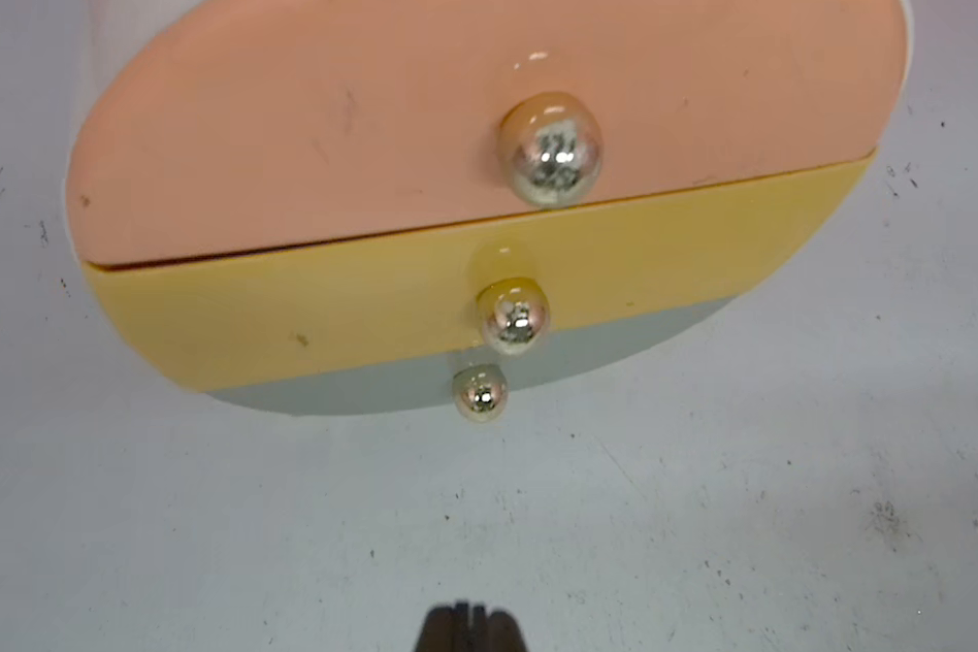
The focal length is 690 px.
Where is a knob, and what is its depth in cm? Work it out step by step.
Position in the image: (547, 137)
Opposite edges: (529, 98), (574, 202)
Apparent size = √((574 − 529)² + (202 − 98)²) = 113 px
True size ≈ 2.3 cm
Depth = focal length × true size ÷ apparent size = 690 × 2.3 ÷ 113 = 14.0 cm
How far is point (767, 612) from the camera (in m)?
0.311
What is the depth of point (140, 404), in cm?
32.5
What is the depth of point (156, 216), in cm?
14.5
